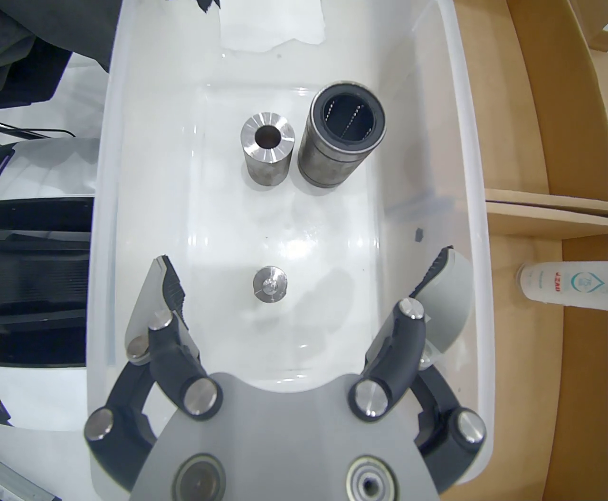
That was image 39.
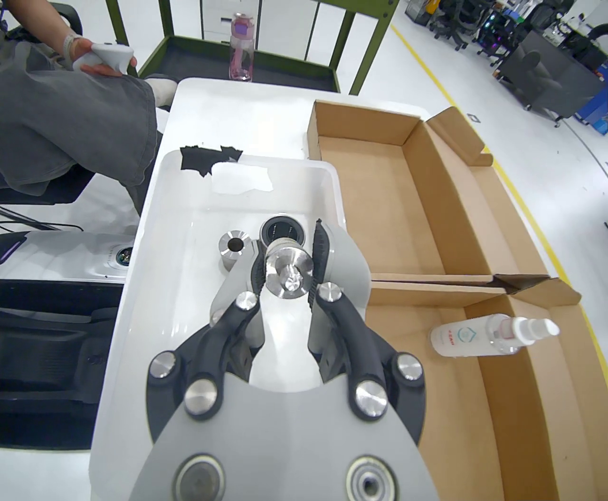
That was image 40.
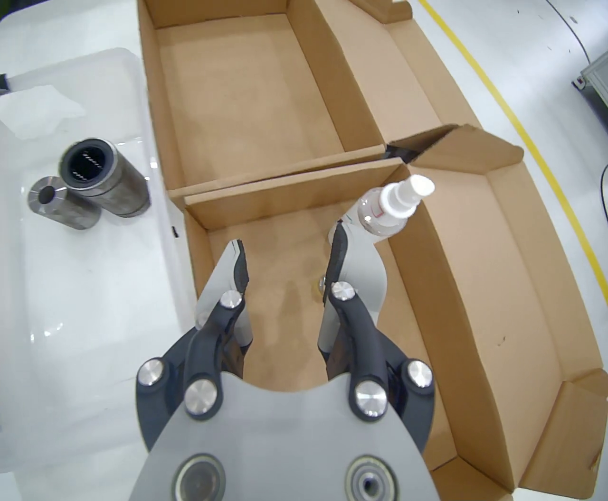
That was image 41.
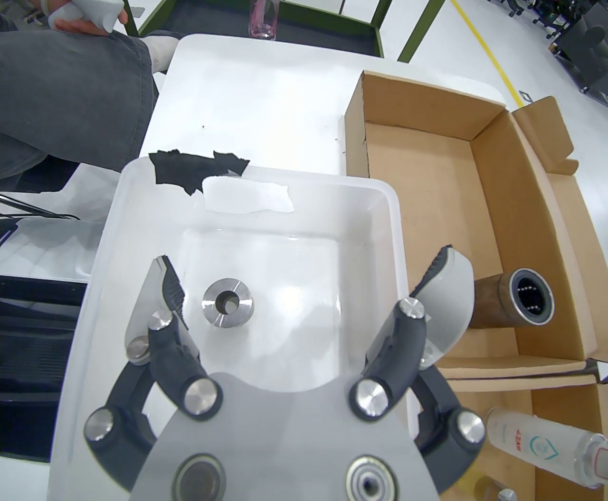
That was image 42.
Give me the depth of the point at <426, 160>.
About 313 mm.
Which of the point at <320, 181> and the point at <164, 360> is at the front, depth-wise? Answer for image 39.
The point at <164, 360>.
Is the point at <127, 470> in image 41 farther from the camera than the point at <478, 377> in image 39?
Yes.
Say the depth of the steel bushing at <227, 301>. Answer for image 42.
About 181 mm.
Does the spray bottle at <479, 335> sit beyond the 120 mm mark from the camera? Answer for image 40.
Yes.
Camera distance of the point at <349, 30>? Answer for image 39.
About 161 mm.
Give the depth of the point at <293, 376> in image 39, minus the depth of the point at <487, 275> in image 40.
-77 mm.
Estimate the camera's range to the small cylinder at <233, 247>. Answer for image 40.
About 269 mm.
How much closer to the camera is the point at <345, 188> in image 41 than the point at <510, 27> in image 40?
2416 mm.
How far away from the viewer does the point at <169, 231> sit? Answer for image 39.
About 190 mm.
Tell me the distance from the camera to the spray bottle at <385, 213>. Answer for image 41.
About 156 mm.
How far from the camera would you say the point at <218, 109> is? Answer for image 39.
About 208 mm.
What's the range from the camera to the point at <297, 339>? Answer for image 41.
About 233 mm.
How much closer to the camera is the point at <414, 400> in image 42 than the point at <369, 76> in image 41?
133 mm.
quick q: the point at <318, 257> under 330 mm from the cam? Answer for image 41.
Yes.
